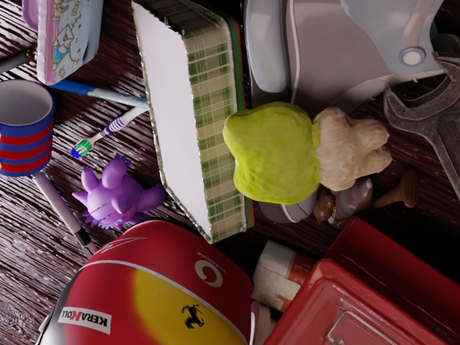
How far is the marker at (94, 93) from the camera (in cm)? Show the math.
Edges: (57, 83), (148, 104)
Actual size parallel to the image plane ≈ 9.3 cm
Size in the image = sqrt((148 - 57)^2 + (104 - 83)^2) = 93 px
Focal length ≈ 670 px
Depth = focal length * actual size / size in the image = 670 * 9.3 / 93 = 67.0 cm
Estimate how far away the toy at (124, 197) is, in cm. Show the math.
Edges: (85, 221), (160, 184)
Actual size parallel to the image plane ≈ 9.1 cm
Size in the image = sqrt((160 - 85)^2 + (221 - 184)^2) = 84 px
Depth = focal length * actual size / size in the image = 670 * 9.1 / 84 = 72.6 cm
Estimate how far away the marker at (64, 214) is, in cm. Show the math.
Edges: (36, 173), (93, 253)
Actual size parallel to the image plane ≈ 12.2 cm
Size in the image = sqrt((93 - 36)^2 + (253 - 173)^2) = 98 px
Depth = focal length * actual size / size in the image = 670 * 12.2 / 98 = 83.4 cm
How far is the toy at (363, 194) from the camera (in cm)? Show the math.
Edges: (313, 211), (418, 187)
Actual size parallel to the image plane ≈ 9.8 cm
Size in the image = sqrt((418 - 313)^2 + (211 - 187)^2) = 108 px
Depth = focal length * actual size / size in the image = 670 * 9.8 / 108 = 60.8 cm
